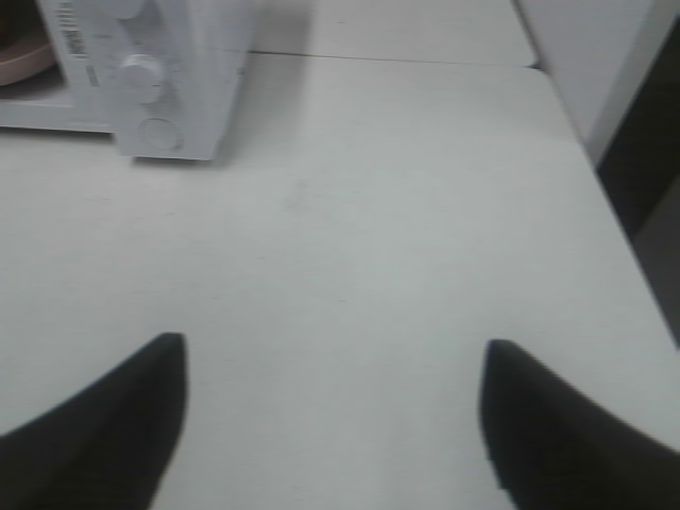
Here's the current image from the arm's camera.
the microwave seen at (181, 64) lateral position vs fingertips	126 millimetres left
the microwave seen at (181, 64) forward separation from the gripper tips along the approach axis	373 millimetres
